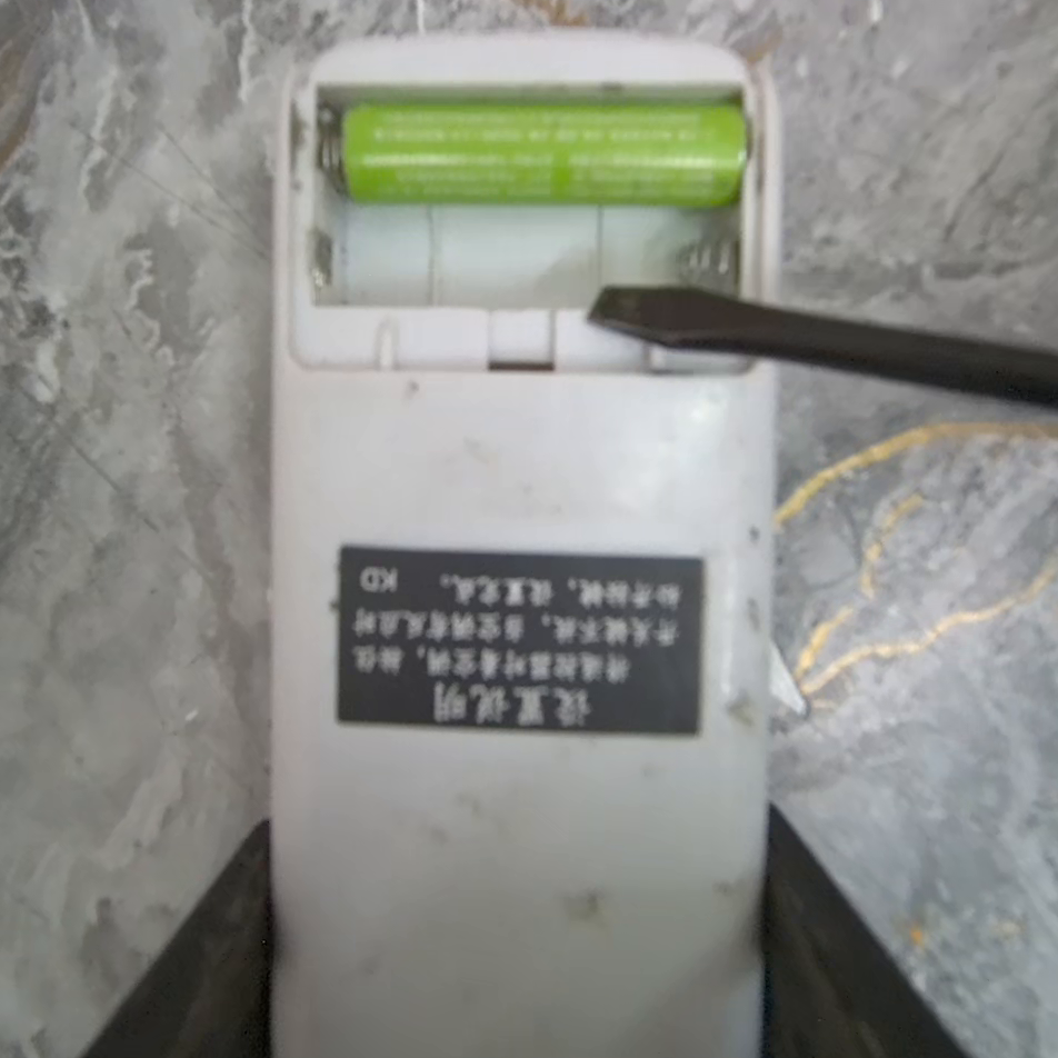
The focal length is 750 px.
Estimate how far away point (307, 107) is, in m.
0.080
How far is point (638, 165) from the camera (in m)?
0.078
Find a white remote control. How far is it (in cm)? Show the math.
Pixel: (518, 481)
Edge pixels: (271, 551), (773, 553)
Apparent span = √((773 − 271)² + (553 − 551)²) = 502 px
Actual span ≈ 5.2 cm
Distance = focal length × actual span / apparent span = 750 × 5.2 / 502 = 7.8 cm
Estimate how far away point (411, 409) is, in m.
0.077
